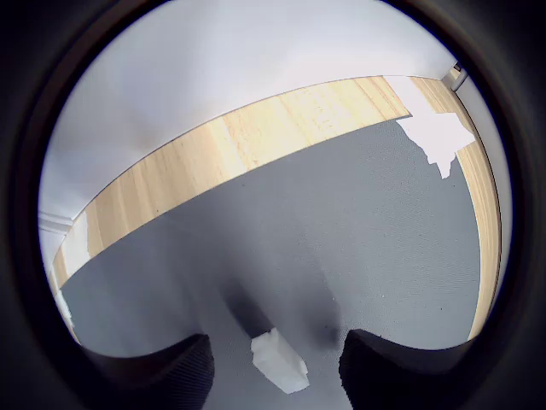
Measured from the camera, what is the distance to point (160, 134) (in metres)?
0.09

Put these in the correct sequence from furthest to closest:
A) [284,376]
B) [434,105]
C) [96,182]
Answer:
[434,105], [96,182], [284,376]

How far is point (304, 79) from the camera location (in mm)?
98

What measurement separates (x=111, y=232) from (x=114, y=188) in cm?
2.4

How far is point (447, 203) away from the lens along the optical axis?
0.324 feet

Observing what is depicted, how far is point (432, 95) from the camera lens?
11.4 cm

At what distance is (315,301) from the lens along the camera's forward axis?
0.296ft

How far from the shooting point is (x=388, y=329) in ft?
0.29

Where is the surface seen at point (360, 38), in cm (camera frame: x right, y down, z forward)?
(3.8, -7.9, 6.6)

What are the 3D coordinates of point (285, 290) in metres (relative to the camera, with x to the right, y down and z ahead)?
(0.004, 0.031, 0.091)

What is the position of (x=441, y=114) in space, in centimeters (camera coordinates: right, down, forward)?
(12.4, -7.3, 11.1)

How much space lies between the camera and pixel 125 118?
0.204 ft

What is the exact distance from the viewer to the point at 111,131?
6.2 cm

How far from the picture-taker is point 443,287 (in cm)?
9.1

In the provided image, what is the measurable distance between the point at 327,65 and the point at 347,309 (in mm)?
111

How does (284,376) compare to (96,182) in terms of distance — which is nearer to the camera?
(284,376)

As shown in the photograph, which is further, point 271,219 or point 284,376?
point 271,219

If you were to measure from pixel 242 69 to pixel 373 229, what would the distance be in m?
0.08

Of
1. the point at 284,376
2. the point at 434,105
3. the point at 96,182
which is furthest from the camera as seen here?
the point at 434,105

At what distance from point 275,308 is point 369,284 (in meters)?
0.04

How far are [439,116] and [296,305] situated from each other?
155 mm

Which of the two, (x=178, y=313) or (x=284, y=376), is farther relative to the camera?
(x=178, y=313)

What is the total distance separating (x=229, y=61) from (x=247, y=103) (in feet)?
0.12
